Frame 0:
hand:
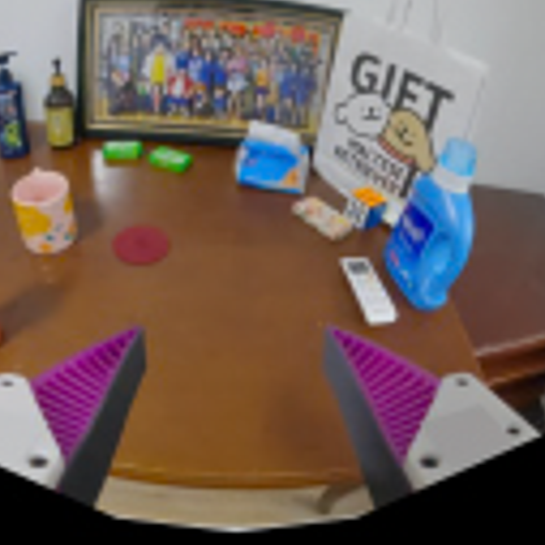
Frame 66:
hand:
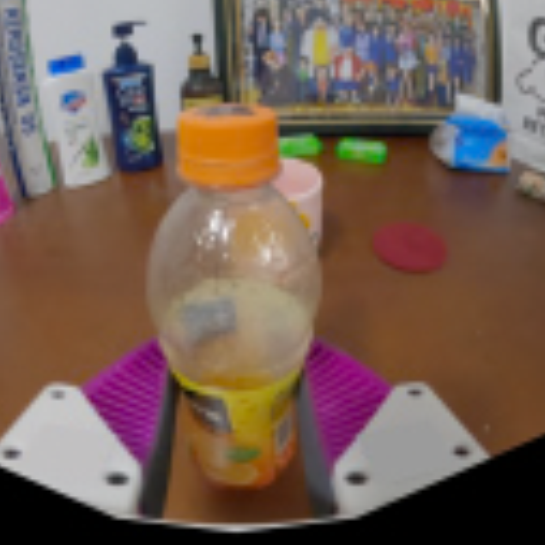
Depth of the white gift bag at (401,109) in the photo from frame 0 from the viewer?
58.8 centimetres

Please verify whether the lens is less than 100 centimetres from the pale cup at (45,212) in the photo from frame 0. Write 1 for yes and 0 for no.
1

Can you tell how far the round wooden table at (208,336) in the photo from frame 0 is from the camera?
46.8 centimetres

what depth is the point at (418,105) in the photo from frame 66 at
66.7 centimetres

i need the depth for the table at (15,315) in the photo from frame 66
31.2 centimetres

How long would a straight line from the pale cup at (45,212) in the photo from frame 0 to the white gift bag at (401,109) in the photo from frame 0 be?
60.4 centimetres

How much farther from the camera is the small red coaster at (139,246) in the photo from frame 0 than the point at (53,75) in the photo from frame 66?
14.6 centimetres

